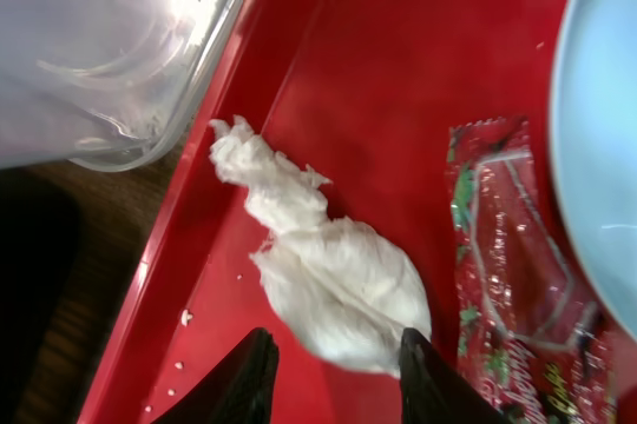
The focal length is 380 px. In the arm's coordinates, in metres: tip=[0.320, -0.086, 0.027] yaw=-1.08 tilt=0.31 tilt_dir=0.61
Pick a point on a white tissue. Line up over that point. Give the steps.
White tissue: pixel (341, 282)
Spot straight below the gripper: (336, 327)
Gap right in the image ≈ 0.000 m
Gap up in the image ≈ 0.011 m
Image right, in the arm's axes = (cos(yaw), sin(yaw)) = (cos(-1.08), sin(-1.08)) = (0.471, -0.882)
Image up, in the arm's axes = (-sin(yaw), cos(yaw)) = (0.882, 0.471)
Move = gap right × image right + gap up × image up = 0.000 × (0.471, -0.882) + 0.011 × (0.882, 0.471) = (0.010, 0.005) m
Target = tip + move = (0.320, -0.086) + (0.010, 0.005) = (0.330, -0.081) m
Length of the move = √(0.010² + 0.005²) = 0.011 m
Lined up already (within 0.02 m)? 0.011 < 0.02, so yes
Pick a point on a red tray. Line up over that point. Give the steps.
Red tray: pixel (352, 75)
Spot straight below the gripper: (336, 327)
Gap right in the image ≈ 0.003 m
Gap up in the image ≈ 0.071 m
Image right, in the arm's axes = (cos(yaw), sin(yaw)) = (cos(-1.08), sin(-1.08)) = (0.471, -0.882)
Image up, in the arm's axes = (-sin(yaw), cos(yaw)) = (0.882, 0.471)
Move = gap right × image right + gap up × image up = 0.003 × (0.471, -0.882) + 0.071 × (0.882, 0.471) = (0.064, 0.031) m
Target = tip + move = (0.320, -0.086) + (0.064, 0.031) = (0.384, -0.055) m
Length of the move = √(0.064² + 0.031²) = 0.071 m
Lined up already (within 0.02 m)? 0.071 ≥ 0.02, so no
